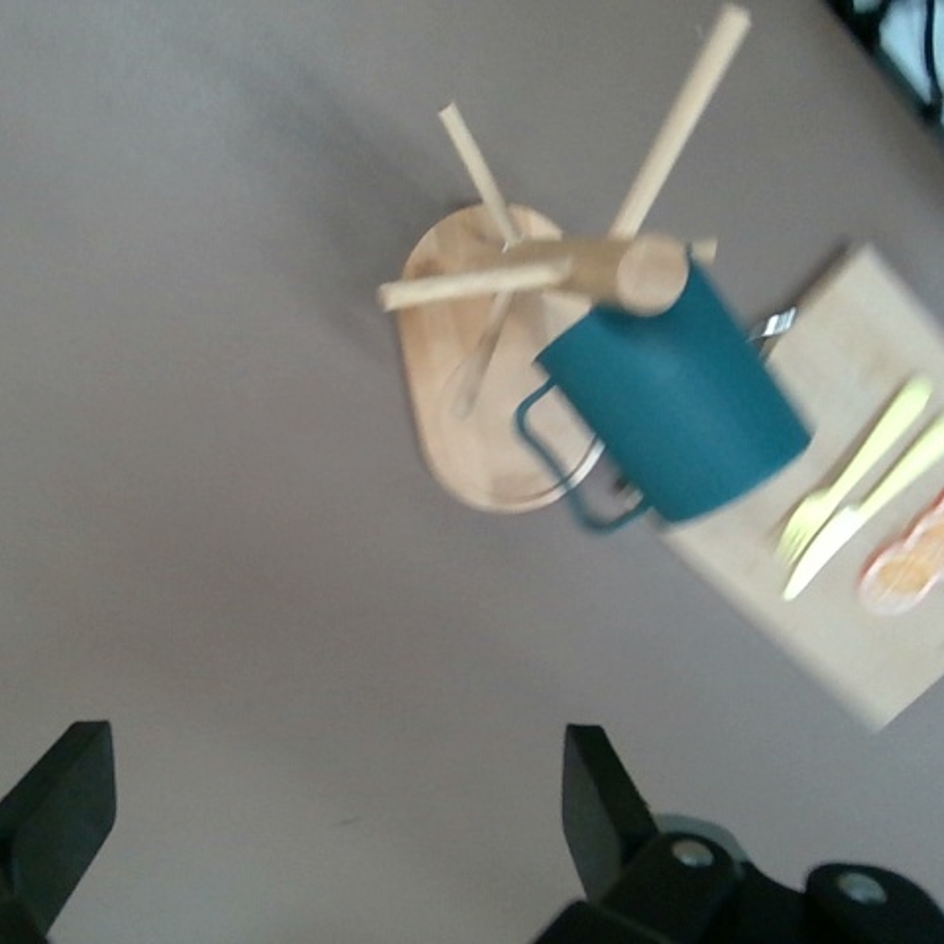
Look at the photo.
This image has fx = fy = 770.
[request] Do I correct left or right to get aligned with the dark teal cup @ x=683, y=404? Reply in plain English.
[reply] The dark teal cup @ x=683, y=404 lies to the gripper's right.
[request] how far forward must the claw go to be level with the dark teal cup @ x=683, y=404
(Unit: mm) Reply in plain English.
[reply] The approach-axis offset between the TCP and the dark teal cup @ x=683, y=404 is 138 millimeters.
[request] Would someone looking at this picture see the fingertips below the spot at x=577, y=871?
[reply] No.
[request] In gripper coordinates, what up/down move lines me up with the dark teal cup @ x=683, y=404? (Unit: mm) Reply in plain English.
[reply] The gripper's vertical error to the dark teal cup @ x=683, y=404, expressed in its own frame, is 80 millimeters up.
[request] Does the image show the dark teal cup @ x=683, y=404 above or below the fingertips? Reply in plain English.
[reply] In the image, the dark teal cup @ x=683, y=404 is above the fingertips.
